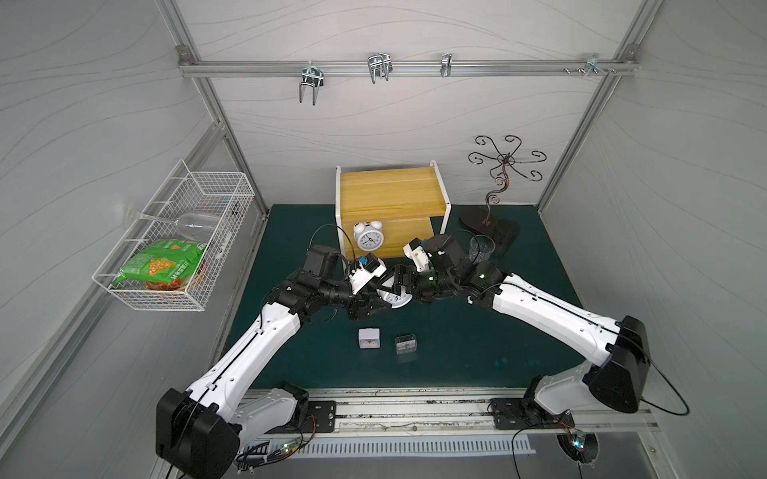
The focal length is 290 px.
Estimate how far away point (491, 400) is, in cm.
77.9
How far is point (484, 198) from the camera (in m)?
1.099
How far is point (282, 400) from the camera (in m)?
0.604
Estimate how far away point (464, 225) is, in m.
1.171
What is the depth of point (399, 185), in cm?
83.7
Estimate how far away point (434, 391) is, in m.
0.817
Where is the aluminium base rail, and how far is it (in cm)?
(494, 412), 74.6 cm
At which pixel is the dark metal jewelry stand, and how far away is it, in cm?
(503, 232), 100.6 cm
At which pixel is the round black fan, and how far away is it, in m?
(582, 447), 0.726 m
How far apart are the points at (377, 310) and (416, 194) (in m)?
0.338
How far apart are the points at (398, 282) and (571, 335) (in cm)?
32.6
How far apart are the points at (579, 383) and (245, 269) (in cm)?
105.9
